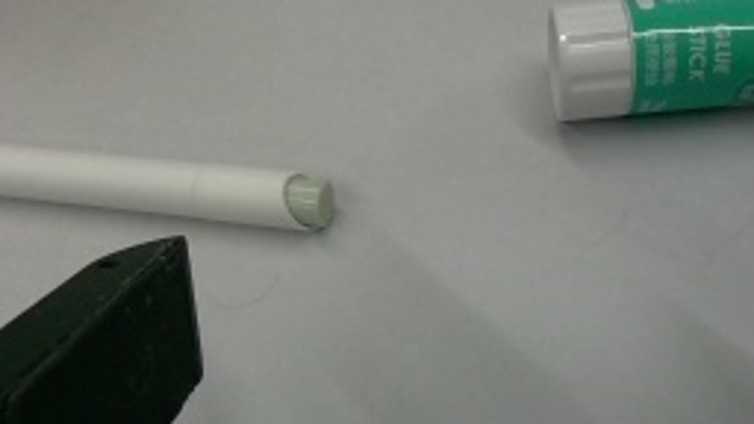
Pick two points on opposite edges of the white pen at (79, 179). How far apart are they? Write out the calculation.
Physical size ≈ 1.1 cm
Endpoints: (77, 203), (82, 153)
Size in pixels = √((82 - 77)² + (203 - 153)²) = 50 px
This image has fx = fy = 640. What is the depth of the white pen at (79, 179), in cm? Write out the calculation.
Depth = focal length × physical size / size in pixels = 640 × 1.1 / 50 = 14.1 cm
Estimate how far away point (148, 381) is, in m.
0.077
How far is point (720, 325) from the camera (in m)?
0.121
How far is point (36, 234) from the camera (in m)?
0.148
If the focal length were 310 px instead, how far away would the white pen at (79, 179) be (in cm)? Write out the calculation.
Depth = focal length × physical size / size in pixels = 310 × 1.1 / 50 = 6.8 cm
